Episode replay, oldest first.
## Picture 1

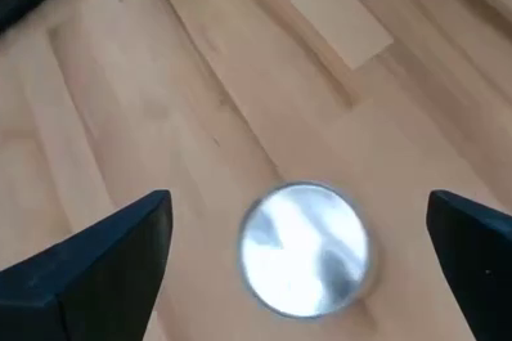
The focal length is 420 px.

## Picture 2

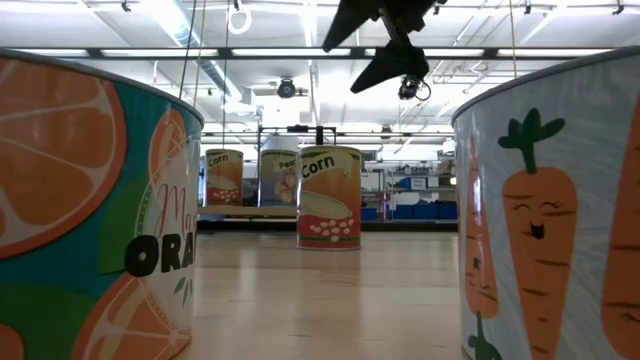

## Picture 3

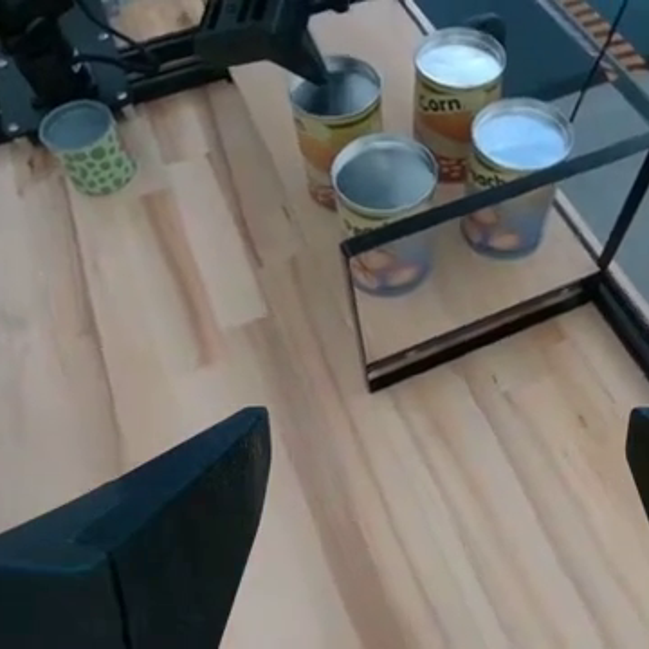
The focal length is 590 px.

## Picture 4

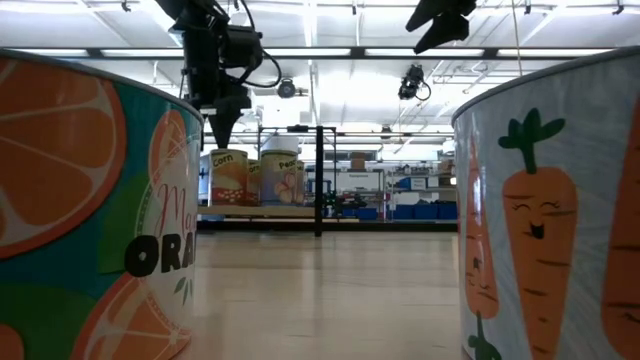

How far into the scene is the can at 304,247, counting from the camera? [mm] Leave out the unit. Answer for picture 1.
207
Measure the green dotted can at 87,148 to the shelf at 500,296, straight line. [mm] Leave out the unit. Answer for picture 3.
382
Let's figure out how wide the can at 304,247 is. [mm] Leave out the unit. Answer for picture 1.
65
